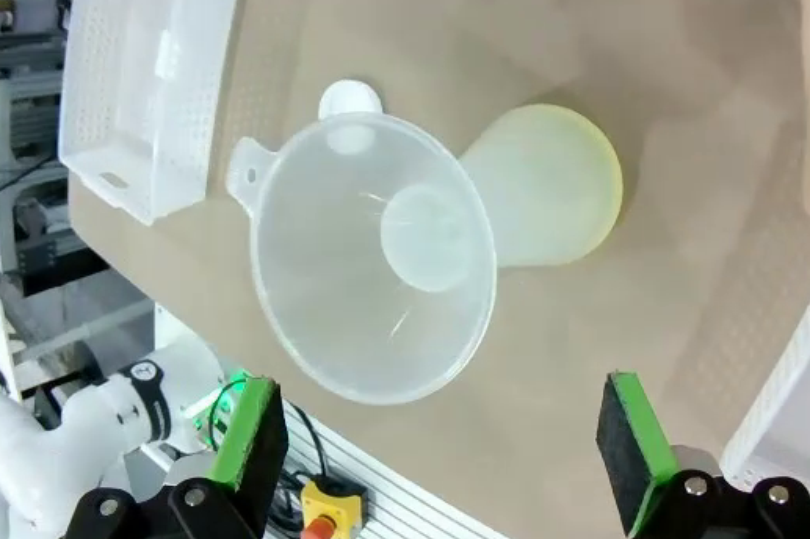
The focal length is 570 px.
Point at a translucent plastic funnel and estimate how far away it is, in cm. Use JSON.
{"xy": [375, 246], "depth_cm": 24.2}
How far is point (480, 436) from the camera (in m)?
0.45
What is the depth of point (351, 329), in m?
0.22
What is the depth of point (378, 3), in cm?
40.6
